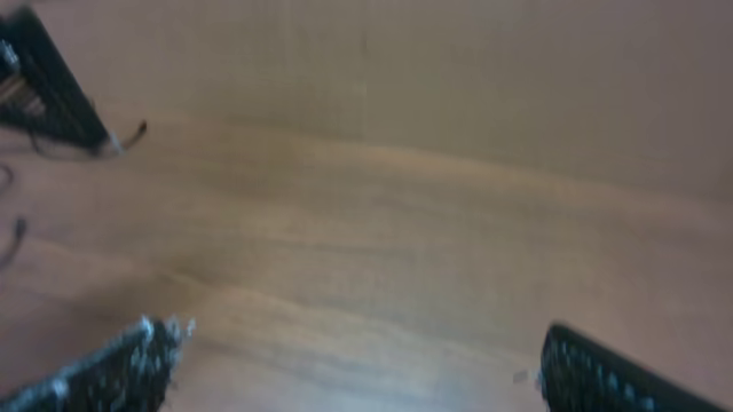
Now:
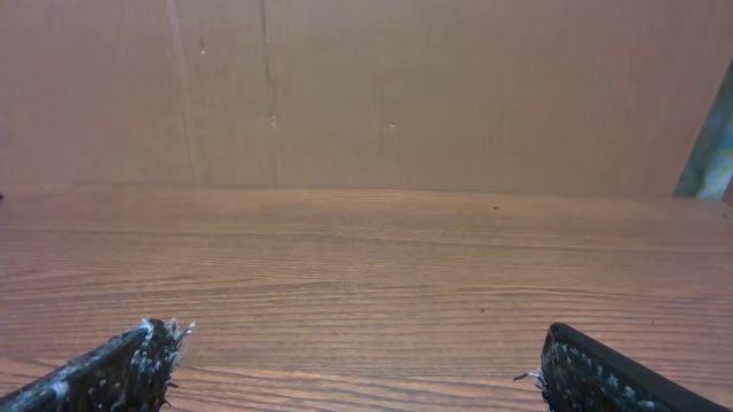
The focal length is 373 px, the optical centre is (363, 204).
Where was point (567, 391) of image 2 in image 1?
on the gripper
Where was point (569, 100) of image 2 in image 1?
[659, 105]
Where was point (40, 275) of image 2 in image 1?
[193, 211]
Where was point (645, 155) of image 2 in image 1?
[725, 166]
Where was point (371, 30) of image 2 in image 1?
[471, 16]
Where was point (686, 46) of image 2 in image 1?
out of view
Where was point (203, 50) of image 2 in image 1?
[310, 18]
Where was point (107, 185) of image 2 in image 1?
[221, 121]
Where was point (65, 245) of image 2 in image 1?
[204, 184]
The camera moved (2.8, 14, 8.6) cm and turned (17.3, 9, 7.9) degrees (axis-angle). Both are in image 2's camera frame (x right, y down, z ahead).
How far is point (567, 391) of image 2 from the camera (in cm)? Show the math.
In image 1: it moves with the camera, so can't triangulate
Estimated depth: about 8.5 cm
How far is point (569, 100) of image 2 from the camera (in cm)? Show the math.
In image 1: (659, 105)
Lens distortion: small
Corrected for the turn = (659, 105) rotated by (-17.3, -9, -7.9) degrees = (557, 193)
Parallax in y = 193 - 100 = 93 px
Pixels from centre = 193 - 204 = -11 px
Depth = (focal length * move down - pixels from centre * move ahead) / parallax = (373 * 14 - (-11) * 8.6) / 93 = (5222 - (-94.6)) / 93 = 5316.6 / 93 = 57.2 cm
